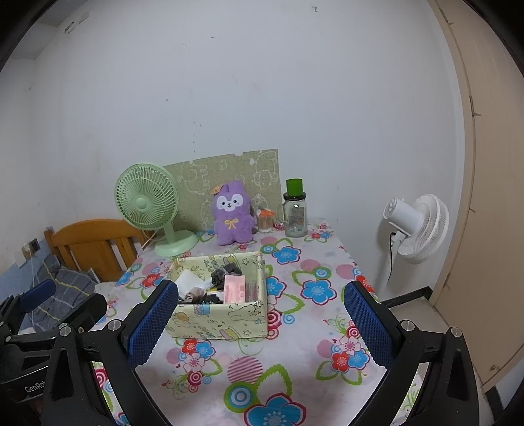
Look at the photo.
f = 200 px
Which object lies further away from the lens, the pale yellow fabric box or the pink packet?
I think the pink packet.
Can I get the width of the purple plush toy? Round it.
Approximately 13 cm.
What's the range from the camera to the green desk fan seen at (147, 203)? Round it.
Approximately 52 cm.
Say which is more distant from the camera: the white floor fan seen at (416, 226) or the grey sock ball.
The white floor fan is farther.
